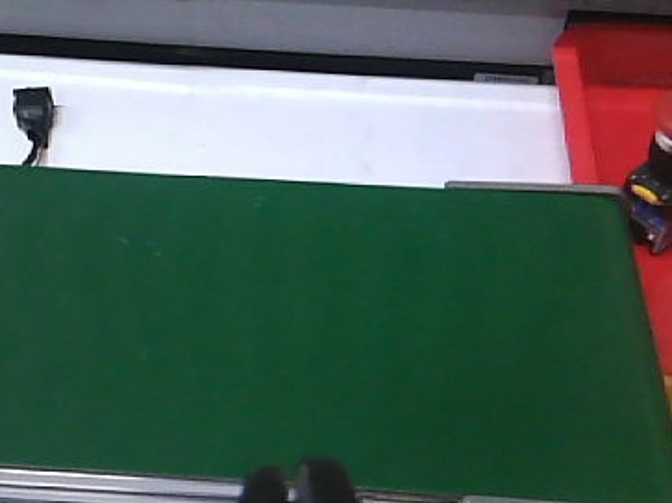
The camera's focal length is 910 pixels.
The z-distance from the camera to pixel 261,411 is 32.2 cm.
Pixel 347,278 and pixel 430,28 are 24.1 cm apart.
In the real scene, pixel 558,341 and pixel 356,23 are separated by 27.5 cm, point to point.
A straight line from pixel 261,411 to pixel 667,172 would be 23.7 cm long.
